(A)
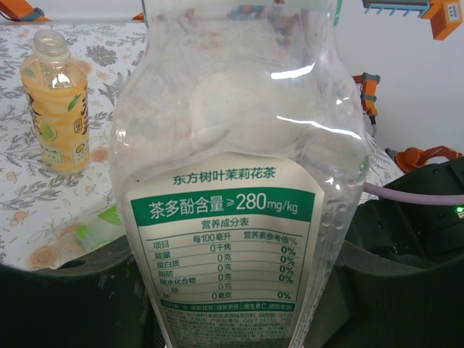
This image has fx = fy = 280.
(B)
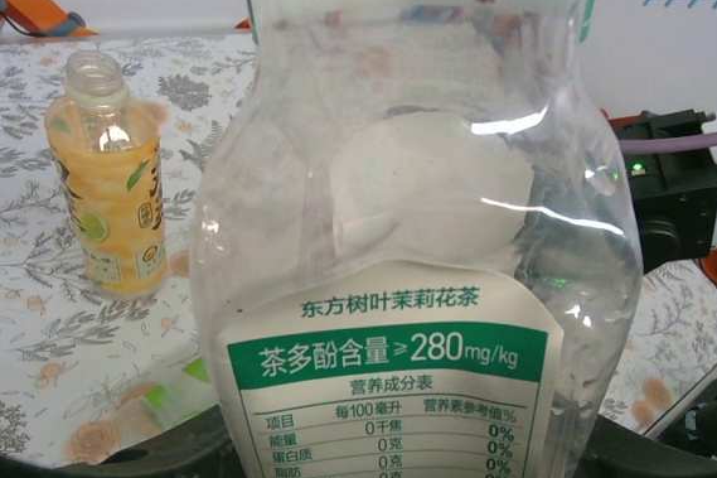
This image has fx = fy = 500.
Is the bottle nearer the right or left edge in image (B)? left
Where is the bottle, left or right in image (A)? left
